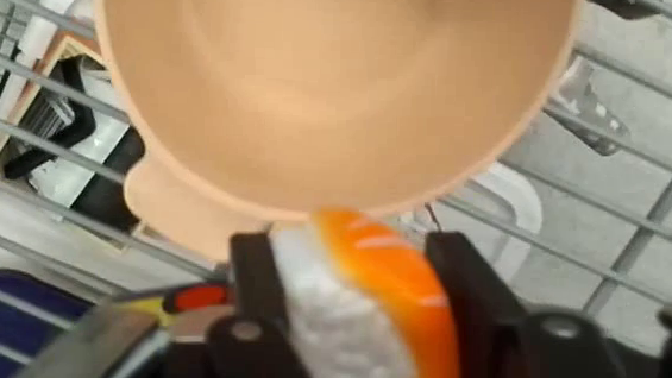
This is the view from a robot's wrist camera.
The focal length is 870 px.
Question: which of the spot at (324, 43) and the spot at (338, 346) does the camera see from farther away
Use a full sentence.
Answer: From the camera's viewpoint, the farther of the spot at (324, 43) and the spot at (338, 346) is the spot at (324, 43).

Question: Say the depth of the spot at (468, 84). No need to be exact. Use a full sentence.
Answer: The camera depth at the spot at (468, 84) is 26cm.

Question: How far from the camera would you say the spot at (475, 372) is? No need to be exact. Use a full sentence.
Answer: The z-distance from the camera to the spot at (475, 372) is 12cm.

Question: what's the real distance the spot at (475, 372) to the spot at (324, 43)
No need to be exact. Use a full sentence.
Answer: Between the spot at (475, 372) and the spot at (324, 43), the distance is 16cm.

Question: How far does the camera sit from the spot at (563, 55)? No need to be exact. Use a full sentence.
Answer: The spot at (563, 55) has a depth from the camera of 25cm.

